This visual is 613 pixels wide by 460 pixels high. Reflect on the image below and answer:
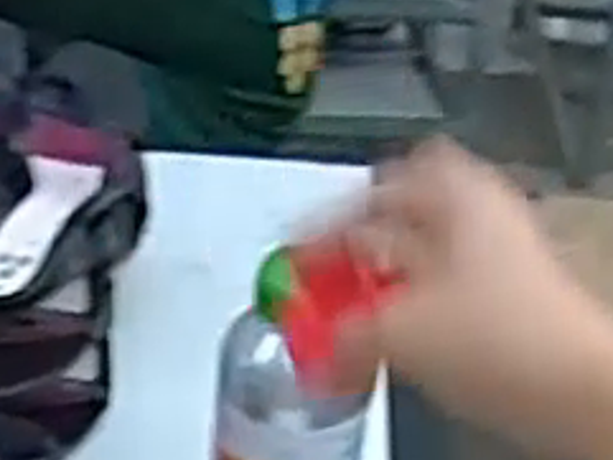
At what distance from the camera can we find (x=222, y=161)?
1372mm

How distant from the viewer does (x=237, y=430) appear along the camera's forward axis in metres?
0.887

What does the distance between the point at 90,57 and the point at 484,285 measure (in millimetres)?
709

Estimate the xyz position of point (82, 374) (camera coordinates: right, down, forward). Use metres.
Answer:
(-0.155, 0.100, 1.090)

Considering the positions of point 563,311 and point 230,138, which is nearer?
point 563,311

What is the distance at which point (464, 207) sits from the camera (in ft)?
1.573

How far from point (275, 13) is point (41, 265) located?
0.581 meters

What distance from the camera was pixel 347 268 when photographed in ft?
1.766

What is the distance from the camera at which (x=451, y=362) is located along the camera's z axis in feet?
1.562

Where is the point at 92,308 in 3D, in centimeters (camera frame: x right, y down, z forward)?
(-14.5, 5.4, 107.1)

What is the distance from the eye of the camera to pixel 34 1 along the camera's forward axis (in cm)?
156.9

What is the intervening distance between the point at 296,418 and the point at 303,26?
28.29 inches

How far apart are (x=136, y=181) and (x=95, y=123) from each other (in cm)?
6.1

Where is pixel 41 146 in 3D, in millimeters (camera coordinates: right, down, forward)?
(-188, -60, 1115)

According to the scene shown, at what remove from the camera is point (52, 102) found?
1.140 metres

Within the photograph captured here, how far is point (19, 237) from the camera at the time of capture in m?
1.010

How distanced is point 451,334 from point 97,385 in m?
0.655

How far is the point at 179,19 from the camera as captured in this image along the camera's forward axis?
60.26 inches

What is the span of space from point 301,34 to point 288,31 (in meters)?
0.014
